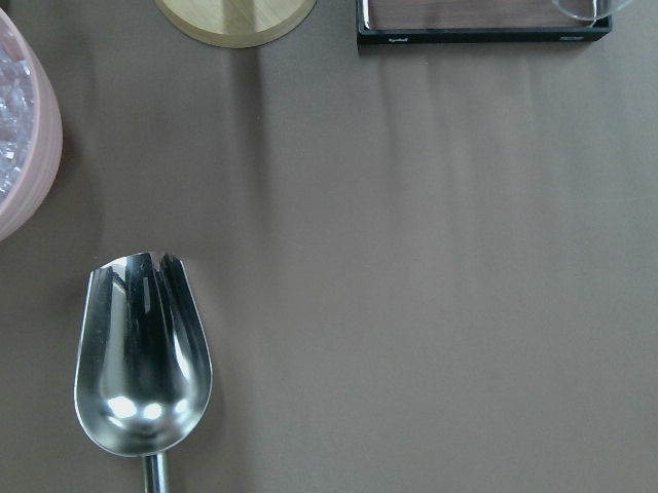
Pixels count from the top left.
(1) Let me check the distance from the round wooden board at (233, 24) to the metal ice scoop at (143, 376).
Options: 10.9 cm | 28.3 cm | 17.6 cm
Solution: 28.3 cm
